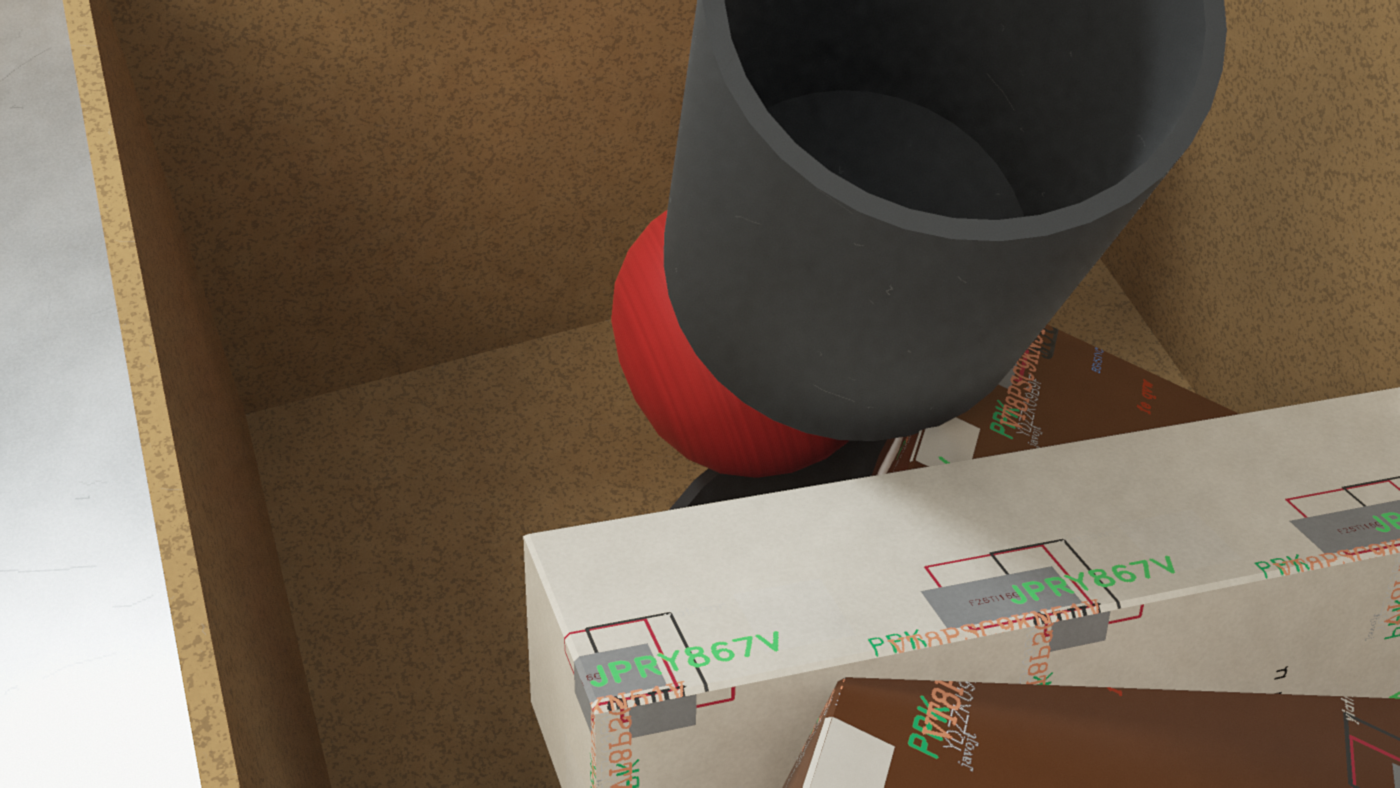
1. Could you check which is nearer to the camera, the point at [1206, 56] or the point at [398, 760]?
point at [1206, 56]
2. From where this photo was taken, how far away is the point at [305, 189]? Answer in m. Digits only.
0.409
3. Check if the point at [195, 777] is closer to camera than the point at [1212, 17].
no
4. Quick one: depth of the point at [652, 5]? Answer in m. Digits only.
0.404
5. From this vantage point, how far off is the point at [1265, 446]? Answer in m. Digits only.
0.298
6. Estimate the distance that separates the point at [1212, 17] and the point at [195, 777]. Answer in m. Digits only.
0.288
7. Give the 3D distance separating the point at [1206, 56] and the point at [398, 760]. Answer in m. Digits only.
0.254
